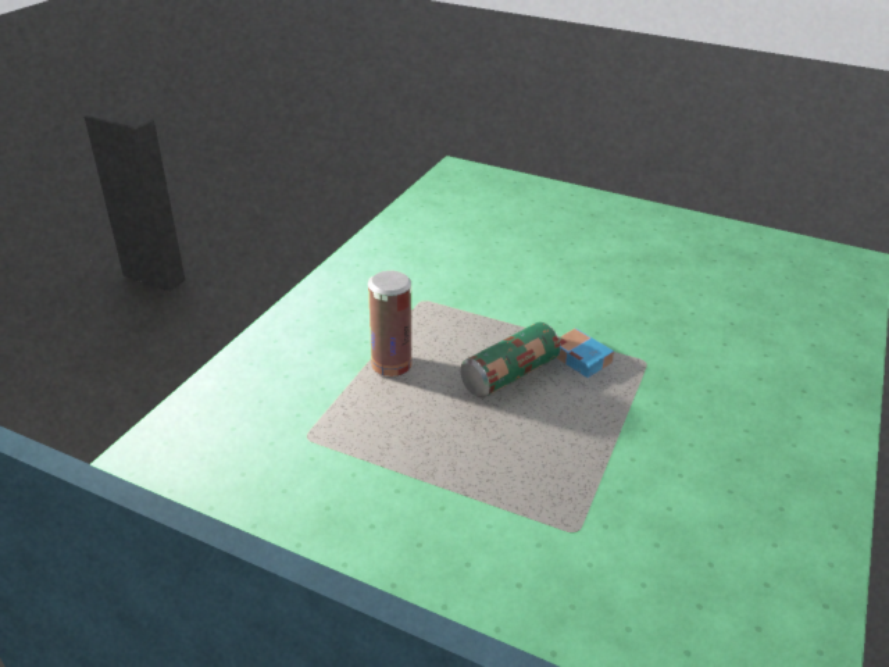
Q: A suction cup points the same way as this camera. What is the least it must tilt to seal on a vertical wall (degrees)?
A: 36
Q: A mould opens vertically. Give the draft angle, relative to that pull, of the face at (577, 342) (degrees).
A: 90
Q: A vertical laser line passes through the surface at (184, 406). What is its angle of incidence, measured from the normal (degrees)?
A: 0
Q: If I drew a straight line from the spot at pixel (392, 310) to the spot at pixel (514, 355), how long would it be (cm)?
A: 16.3
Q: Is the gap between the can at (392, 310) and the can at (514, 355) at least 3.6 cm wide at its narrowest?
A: yes
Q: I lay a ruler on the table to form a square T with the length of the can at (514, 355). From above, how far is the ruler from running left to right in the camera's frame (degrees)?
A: 49
